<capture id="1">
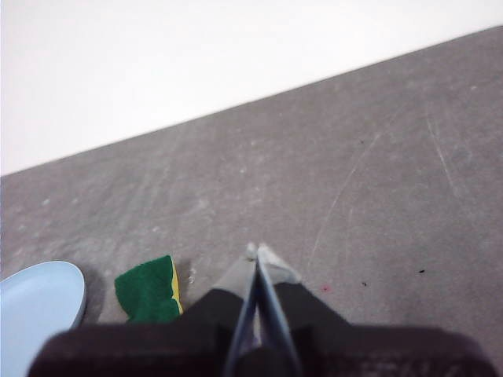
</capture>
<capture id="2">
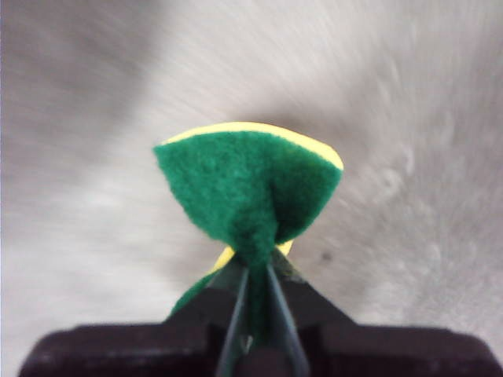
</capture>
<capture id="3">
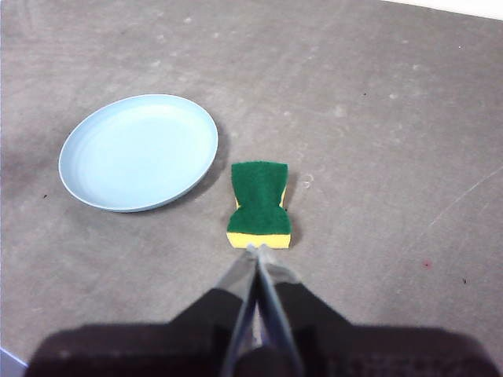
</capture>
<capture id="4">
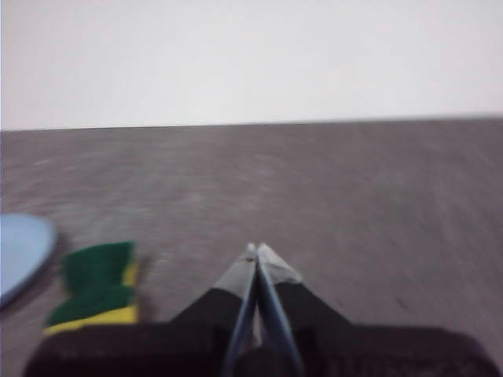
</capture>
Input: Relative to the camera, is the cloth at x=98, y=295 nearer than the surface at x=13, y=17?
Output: Yes.
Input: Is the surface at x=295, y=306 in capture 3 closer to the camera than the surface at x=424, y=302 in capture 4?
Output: Yes.
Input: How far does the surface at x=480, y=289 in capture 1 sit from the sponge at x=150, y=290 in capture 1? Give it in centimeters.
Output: About 31.0 cm.
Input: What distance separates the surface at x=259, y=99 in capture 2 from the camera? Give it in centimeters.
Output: About 16.5 cm.
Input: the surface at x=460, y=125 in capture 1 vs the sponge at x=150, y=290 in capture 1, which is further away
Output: The surface at x=460, y=125 in capture 1.
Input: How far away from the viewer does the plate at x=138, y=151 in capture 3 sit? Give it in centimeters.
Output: About 47.4 cm.
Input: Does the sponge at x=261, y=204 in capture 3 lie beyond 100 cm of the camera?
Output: No.
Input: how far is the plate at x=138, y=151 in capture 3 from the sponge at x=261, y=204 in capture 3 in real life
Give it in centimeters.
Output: About 19.7 cm.
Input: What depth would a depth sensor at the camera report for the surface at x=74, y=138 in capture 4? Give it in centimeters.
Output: About 79.6 cm.
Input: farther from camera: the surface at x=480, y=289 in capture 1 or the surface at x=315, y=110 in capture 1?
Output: The surface at x=315, y=110 in capture 1.
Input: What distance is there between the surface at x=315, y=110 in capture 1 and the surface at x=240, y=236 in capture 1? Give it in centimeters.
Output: About 31.9 cm.
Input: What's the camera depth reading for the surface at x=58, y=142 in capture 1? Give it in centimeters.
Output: About 82.8 cm.
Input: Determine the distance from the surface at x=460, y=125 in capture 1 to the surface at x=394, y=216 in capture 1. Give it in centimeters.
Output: About 19.2 cm.
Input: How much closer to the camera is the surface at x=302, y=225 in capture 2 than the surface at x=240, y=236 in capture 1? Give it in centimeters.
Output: 30.9 cm.
